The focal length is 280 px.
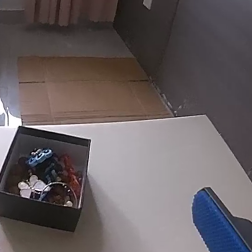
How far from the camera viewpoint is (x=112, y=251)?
1.115 feet

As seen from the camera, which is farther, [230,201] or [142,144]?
[142,144]

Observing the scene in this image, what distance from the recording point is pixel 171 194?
431mm

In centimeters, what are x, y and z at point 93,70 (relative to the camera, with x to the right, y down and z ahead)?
(-17.2, -29.9, 148.5)

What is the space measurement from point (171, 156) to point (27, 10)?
150.1cm

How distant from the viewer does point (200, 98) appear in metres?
1.158

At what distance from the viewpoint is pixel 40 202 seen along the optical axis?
0.987ft

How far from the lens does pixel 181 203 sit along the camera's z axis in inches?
16.66

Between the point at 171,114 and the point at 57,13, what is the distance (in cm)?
97.3

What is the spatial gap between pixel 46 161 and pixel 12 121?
79.0 cm

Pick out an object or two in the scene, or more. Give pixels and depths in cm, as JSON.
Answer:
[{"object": "black box", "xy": [42, 184], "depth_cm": 34.7}]

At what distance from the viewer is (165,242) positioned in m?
0.367

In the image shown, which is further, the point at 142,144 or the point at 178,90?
the point at 178,90

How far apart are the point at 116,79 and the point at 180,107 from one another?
385mm

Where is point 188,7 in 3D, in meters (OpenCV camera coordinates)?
(0.296, -0.518, 1.155)

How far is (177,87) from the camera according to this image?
51.68 inches

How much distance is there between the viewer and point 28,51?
1.487m

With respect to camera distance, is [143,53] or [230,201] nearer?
[230,201]
